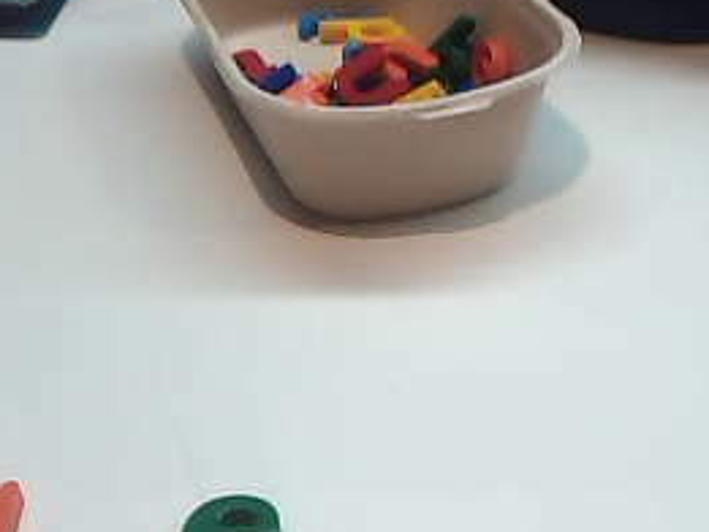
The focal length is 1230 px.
camera-to-pixel <145, 373> distance: 0.34 metres
farthest of pixel <313, 237> and pixel <661, 484>: pixel <313, 237>
depth of pixel <273, 354>: 0.34 metres
pixel <631, 63> or pixel <311, 324> in front: pixel <311, 324>
depth to pixel <563, 397>: 0.32 metres
pixel <661, 484> to pixel <145, 373> straight line: 0.14 metres
dist pixel <311, 324> to pixel <631, 63>: 0.20 metres
pixel <273, 354> distance from pixel <563, 397>: 0.08 metres
